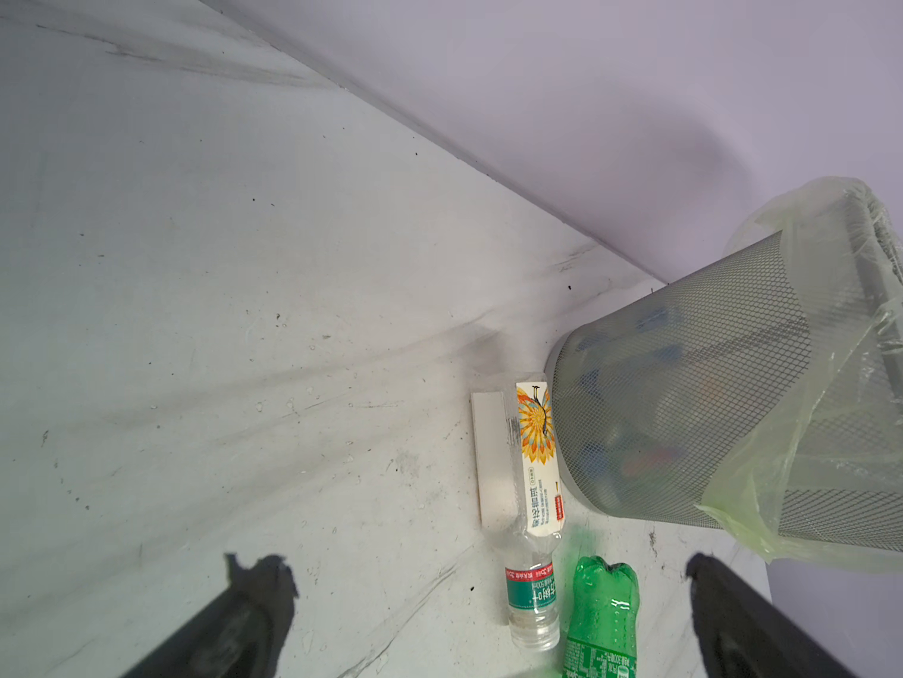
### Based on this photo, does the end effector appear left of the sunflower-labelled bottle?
yes

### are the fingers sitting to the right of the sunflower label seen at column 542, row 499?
no

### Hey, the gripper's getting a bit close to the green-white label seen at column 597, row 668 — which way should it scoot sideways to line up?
right

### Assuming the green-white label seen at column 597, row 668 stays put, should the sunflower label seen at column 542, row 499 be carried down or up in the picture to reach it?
down

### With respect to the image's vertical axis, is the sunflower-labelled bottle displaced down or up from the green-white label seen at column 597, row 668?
up

